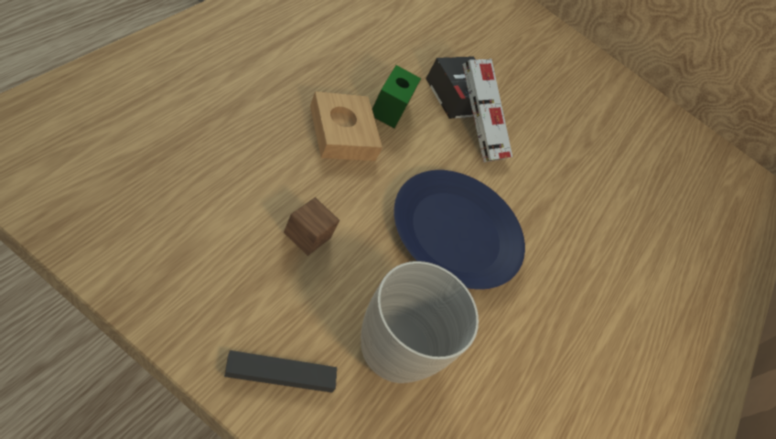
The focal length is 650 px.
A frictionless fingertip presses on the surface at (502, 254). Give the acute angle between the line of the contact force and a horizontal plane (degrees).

67

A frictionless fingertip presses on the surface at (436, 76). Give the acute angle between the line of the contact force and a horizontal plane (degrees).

0

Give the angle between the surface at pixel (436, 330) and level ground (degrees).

76

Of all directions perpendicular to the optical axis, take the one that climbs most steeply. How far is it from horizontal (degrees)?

41

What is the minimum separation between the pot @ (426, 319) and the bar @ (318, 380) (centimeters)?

3.5

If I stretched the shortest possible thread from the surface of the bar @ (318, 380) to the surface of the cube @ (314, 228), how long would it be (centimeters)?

14.0

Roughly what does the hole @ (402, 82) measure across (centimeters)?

2.1

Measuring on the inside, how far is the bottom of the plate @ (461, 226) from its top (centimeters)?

1.3

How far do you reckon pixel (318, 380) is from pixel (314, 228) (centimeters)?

17.5

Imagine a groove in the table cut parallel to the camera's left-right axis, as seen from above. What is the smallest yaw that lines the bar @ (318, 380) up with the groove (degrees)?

1

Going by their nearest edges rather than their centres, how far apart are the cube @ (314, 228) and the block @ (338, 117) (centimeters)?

10.2

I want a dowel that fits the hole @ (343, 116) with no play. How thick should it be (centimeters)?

3.8

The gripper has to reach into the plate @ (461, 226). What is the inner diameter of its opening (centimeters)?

18.5

